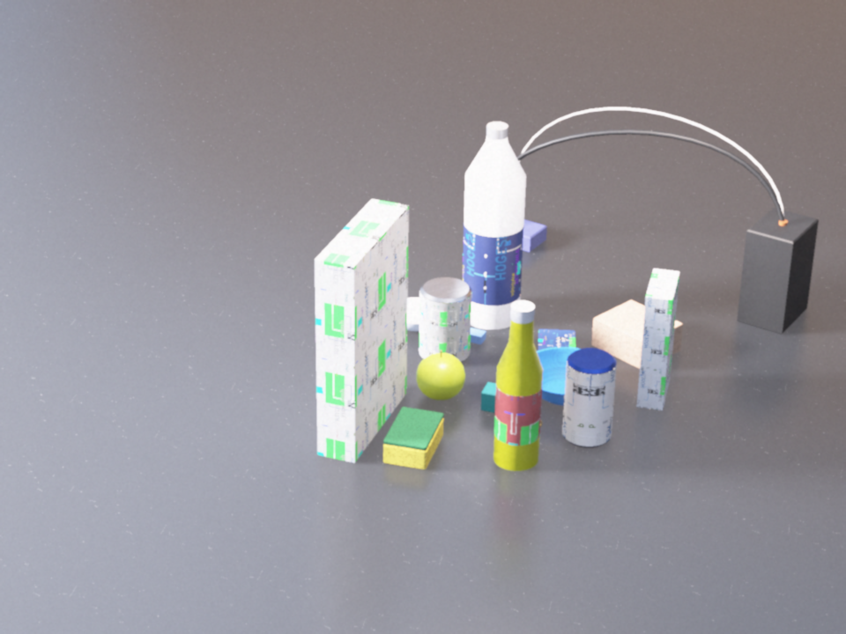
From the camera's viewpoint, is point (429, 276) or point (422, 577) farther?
point (429, 276)

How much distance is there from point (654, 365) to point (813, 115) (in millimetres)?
1153

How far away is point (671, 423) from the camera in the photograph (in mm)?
2555

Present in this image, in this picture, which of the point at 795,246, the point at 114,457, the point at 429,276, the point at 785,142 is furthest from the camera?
the point at 785,142

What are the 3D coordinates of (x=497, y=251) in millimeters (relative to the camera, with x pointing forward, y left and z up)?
(2718, -109, 96)

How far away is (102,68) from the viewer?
369.1cm

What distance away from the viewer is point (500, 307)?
108.87 inches

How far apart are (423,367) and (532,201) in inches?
26.93

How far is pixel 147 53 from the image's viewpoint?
12.359 ft

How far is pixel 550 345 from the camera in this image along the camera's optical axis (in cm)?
273.9

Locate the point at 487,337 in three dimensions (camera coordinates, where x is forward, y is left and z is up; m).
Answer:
(2.759, -0.096, -0.031)

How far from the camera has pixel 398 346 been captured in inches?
100.15

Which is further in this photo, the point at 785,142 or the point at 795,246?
the point at 785,142

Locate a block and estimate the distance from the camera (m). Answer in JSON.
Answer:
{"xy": [477, 335], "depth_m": 2.737}

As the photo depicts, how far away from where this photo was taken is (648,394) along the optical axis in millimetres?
2578

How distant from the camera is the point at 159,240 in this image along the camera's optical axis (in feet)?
9.924

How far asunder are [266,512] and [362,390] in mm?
208

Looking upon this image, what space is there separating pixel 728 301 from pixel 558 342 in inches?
11.98
